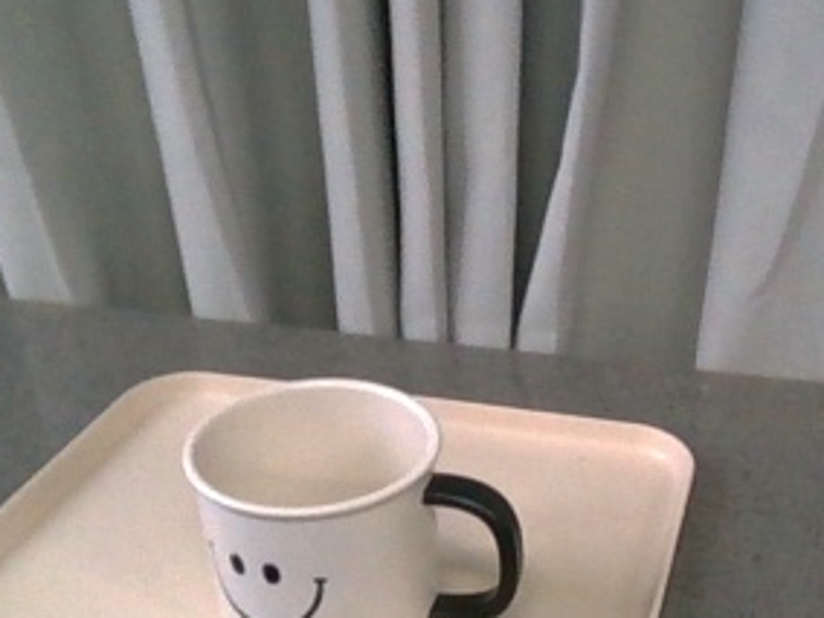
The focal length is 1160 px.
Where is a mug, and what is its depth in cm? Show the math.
Pixel: (306, 538)
Endpoints: (213, 558), (491, 487)
Size in the image = √((491 − 213)² + (558 − 487)²) = 287 px
True size ≈ 10.4 cm
Distance = focal length × true size / size in the image = 1160 × 10.4 / 287 = 42.0 cm
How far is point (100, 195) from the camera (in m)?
0.739
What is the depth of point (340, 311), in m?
0.721
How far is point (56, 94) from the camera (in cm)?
69.5
